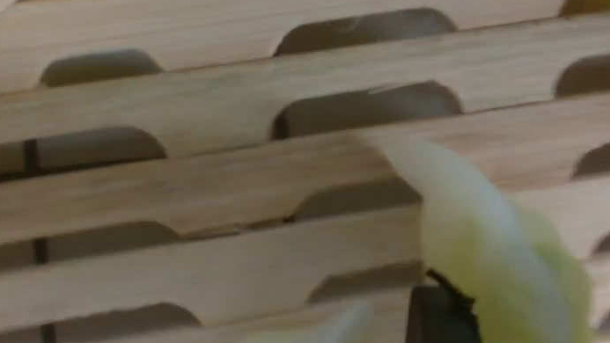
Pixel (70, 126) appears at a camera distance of 5 inches.
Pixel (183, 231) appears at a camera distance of 5 inches.
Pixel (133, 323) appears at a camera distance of 5 inches.
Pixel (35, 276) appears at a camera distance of 5 inches.
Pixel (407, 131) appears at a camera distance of 6 inches.
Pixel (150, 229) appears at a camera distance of 5 inches.
